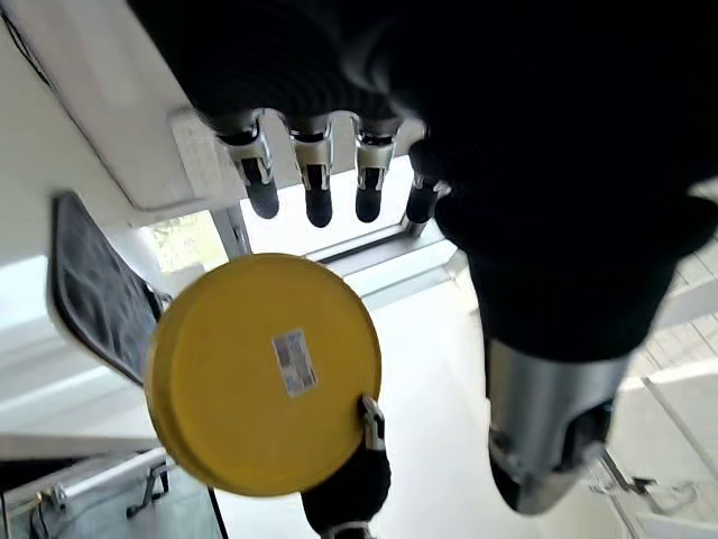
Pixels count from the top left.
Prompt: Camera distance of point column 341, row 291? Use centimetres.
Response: around 30.3 centimetres

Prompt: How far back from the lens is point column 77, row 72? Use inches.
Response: around 20.3 inches

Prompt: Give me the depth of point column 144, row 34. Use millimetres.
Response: around 517 millimetres

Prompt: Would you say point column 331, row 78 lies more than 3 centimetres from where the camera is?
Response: yes

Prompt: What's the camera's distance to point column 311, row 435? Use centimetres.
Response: around 26.5 centimetres

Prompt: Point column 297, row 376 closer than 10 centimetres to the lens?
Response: no

